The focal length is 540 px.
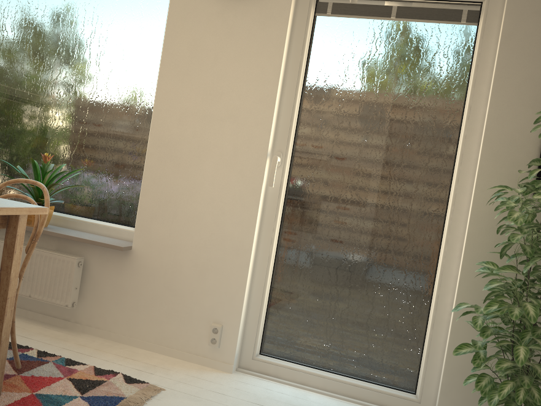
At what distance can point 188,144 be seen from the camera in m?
2.84

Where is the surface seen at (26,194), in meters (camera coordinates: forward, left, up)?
(3.02, 1.37, 0.05)

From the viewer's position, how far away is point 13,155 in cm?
336

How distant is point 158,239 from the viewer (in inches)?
114

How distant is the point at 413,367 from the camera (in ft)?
8.66

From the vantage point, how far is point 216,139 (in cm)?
280

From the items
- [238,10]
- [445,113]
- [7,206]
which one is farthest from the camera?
[238,10]

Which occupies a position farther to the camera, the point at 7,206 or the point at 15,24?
the point at 15,24

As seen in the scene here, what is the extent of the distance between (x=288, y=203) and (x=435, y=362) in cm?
104

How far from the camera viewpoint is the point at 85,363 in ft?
8.44

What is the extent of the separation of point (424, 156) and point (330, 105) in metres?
0.53

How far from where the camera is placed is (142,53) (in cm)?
312

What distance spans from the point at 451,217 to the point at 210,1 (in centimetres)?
163

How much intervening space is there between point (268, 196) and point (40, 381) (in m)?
1.34

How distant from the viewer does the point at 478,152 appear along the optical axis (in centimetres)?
254

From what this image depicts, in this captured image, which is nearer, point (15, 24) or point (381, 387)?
point (381, 387)

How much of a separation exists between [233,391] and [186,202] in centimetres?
97

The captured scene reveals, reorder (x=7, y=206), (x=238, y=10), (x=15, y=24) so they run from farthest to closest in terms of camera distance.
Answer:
(x=15, y=24)
(x=238, y=10)
(x=7, y=206)

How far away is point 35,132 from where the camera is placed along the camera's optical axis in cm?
332

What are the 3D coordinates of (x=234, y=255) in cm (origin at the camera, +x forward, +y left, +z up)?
(277, 18, -27)

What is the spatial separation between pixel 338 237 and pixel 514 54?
3.78ft

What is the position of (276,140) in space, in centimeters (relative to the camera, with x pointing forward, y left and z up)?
(280, -3, 32)

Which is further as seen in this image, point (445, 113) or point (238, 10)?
point (238, 10)
